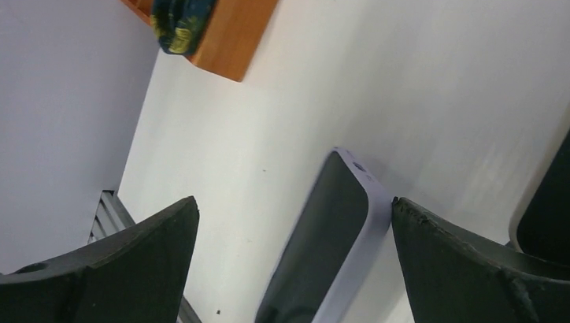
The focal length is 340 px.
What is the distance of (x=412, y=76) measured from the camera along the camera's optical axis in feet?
0.644

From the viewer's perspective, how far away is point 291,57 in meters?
0.270

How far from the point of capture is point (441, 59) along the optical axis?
18.6 centimetres

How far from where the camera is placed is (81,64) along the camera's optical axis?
17.78 inches

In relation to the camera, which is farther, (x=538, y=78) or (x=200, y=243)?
(x=200, y=243)

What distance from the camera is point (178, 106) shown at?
1.286 feet

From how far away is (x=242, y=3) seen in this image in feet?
0.896

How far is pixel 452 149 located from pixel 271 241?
146 mm

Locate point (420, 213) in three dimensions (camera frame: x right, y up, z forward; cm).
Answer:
(4.7, -1.8, 11.7)

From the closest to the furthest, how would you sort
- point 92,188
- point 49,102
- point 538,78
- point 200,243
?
point 538,78 < point 200,243 < point 49,102 < point 92,188

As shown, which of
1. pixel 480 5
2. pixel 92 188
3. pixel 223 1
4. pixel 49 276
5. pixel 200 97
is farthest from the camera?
pixel 92 188

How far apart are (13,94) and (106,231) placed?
0.210m

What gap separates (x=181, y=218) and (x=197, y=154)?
23.0cm

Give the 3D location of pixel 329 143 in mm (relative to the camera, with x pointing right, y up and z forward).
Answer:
(31, 12, 233)

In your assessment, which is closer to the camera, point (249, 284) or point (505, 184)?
point (505, 184)

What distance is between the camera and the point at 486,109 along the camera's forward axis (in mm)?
166

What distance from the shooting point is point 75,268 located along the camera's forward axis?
2.95 inches

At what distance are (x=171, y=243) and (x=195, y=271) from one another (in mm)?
227

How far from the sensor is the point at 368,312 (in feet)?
0.644

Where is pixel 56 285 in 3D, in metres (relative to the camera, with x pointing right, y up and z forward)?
(-0.042, -0.023, 0.063)

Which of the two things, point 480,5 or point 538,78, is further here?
point 480,5

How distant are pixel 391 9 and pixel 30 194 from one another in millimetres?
511

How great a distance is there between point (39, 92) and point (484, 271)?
1.698ft
